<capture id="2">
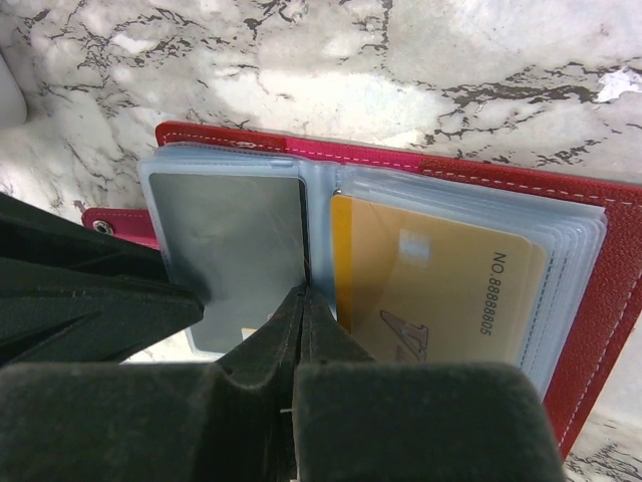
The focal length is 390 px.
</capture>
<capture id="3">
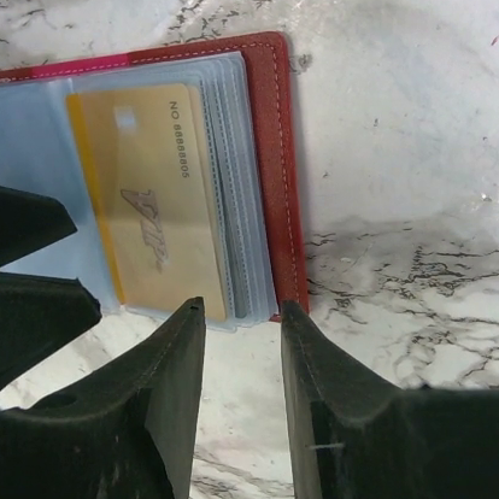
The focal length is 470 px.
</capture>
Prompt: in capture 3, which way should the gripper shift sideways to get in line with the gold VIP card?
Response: left

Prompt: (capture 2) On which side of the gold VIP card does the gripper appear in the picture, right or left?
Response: left

